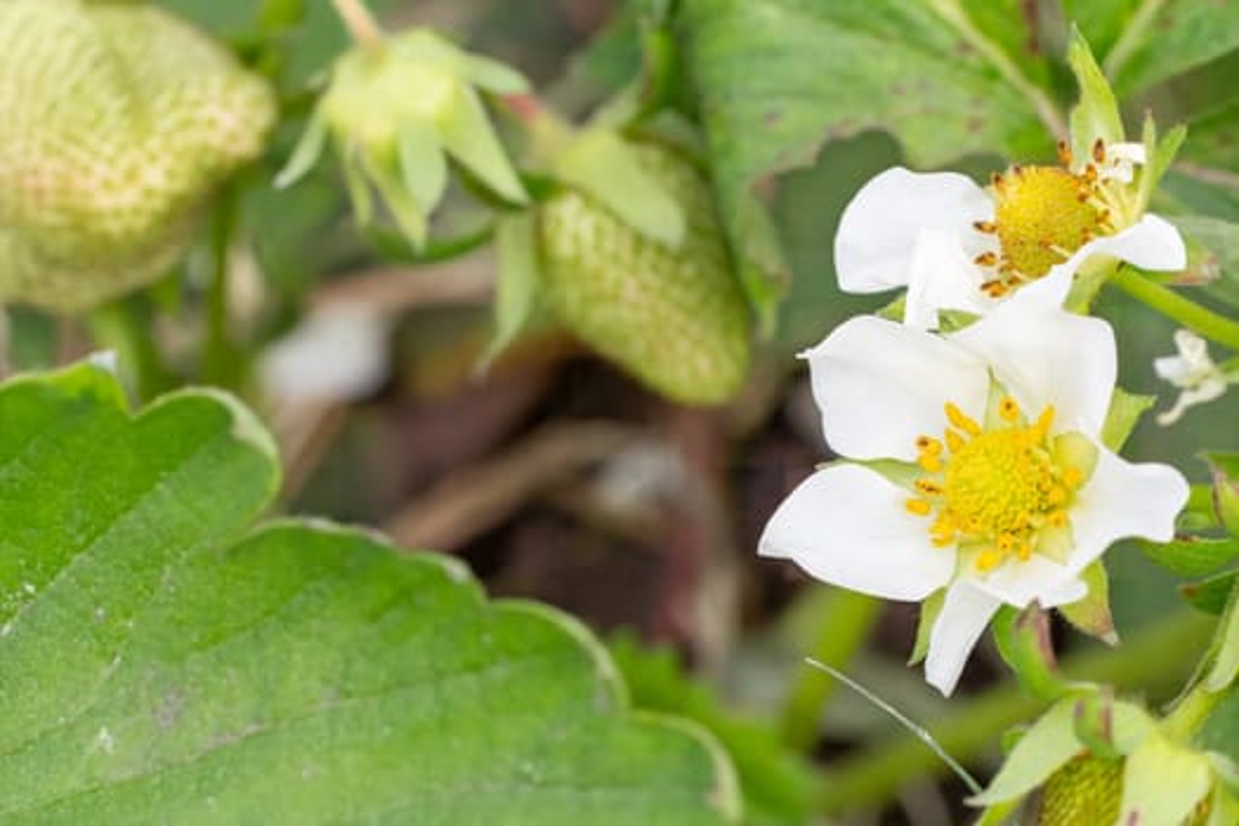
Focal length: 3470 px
In terms of distance to the camera, which is greater: the flower with white petals and yellow center located at (968, 470) or the spot at pixel (86, 282)? Reply in plain English.

I think the spot at pixel (86, 282).

Guess how far the spot at pixel (942, 444) is from the lens. Reply in plain English.

I'd say 22.6 cm.

Please report the distance between the lens and the green unripe strawberry located at (650, 286). Reply in plain English.

Maybe 27.2 cm.

The white petal located at (857, 536) or the small green bud located at (409, 126), farther from camera? Reply in plain English.

The small green bud is deeper.

Does the camera see the spot at pixel (364, 100) from a shorter distance than the yellow flower center located at (1001, 484)?

Nope.

I want to know how far the spot at pixel (678, 565) is from the camera. Reply in plain English.

34.5 cm from the camera.

How distant is the white petal located at (857, 536) from the flower with white petals and yellow center located at (968, 470)? Reply in plain English.

roughly 0.9 cm

